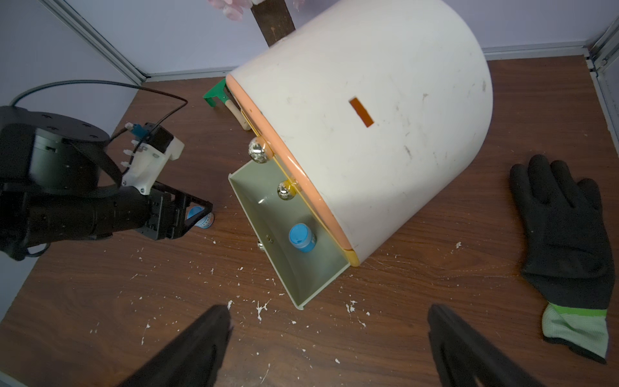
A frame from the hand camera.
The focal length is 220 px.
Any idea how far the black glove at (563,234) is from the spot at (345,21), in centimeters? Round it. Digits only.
37

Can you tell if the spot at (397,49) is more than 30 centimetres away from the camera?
No

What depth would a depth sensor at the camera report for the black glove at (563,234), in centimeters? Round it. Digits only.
29

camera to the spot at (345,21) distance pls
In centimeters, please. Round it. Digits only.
17

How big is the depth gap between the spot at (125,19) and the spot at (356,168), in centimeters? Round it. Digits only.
41

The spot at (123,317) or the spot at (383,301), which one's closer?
spot at (383,301)

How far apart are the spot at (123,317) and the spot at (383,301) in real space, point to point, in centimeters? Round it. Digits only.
48

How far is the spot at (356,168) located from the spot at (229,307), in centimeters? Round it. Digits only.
34

